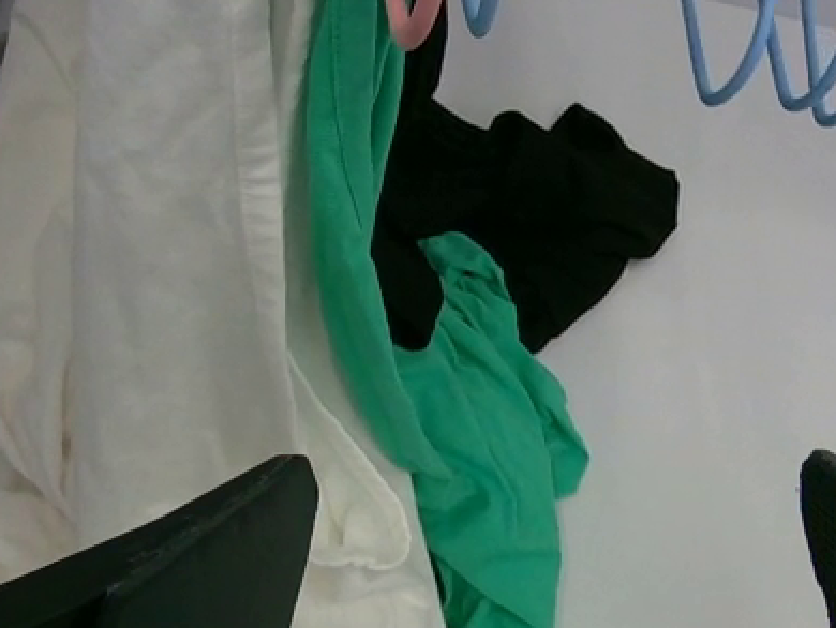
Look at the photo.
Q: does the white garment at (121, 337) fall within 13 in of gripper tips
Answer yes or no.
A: Yes
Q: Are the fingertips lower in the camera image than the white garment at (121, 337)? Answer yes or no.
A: Yes.
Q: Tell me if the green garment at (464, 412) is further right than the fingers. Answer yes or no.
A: No
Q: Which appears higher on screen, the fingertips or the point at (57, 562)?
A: The fingertips are higher in the photo.
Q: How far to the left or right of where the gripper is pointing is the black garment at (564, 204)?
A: For the black garment at (564, 204): 0.3 in to the right.
